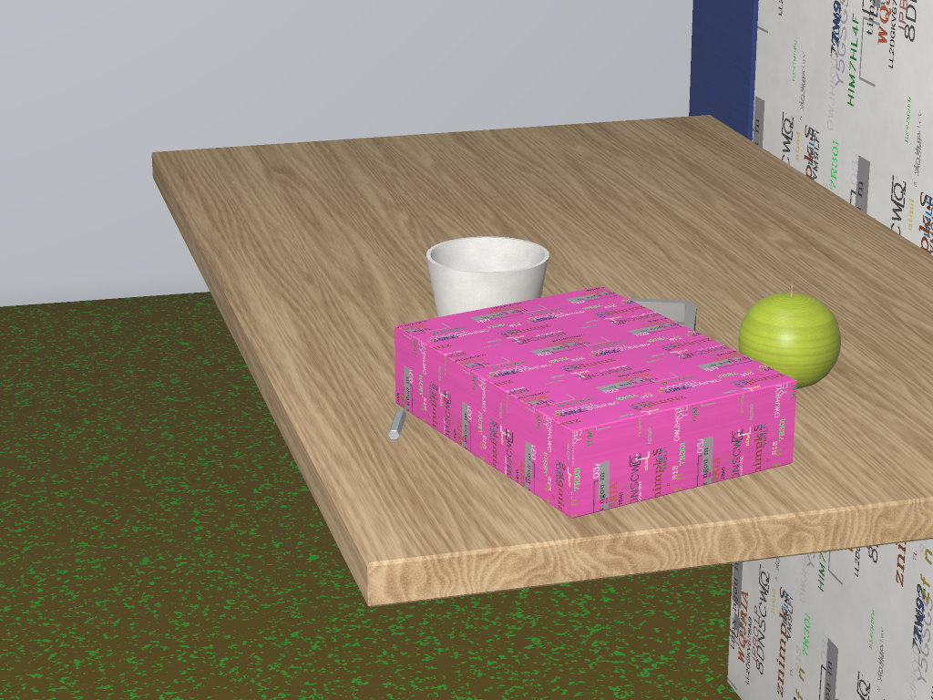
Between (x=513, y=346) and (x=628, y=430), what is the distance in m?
0.149

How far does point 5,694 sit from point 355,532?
4.527ft

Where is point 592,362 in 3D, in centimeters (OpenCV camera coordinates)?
(8.5, 0.8, 144.1)

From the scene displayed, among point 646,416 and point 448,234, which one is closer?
point 646,416

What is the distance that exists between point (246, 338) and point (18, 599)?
126.4cm

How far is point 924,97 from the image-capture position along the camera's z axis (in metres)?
1.976

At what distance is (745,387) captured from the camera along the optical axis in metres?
1.396

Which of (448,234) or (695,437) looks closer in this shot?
(695,437)

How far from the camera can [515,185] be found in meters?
2.078

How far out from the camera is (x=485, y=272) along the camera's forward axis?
155.8 centimetres

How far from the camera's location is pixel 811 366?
5.014ft

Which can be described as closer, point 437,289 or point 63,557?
point 437,289

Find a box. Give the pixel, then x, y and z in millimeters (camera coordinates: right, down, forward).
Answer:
(594, 398), at (82, 31, 1378)

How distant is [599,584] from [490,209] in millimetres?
983

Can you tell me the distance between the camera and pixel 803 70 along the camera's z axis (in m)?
2.233

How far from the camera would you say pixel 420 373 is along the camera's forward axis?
4.891 feet

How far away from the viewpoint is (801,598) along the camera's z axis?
93.12 inches

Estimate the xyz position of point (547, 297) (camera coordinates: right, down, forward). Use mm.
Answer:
(59, -38, 1570)
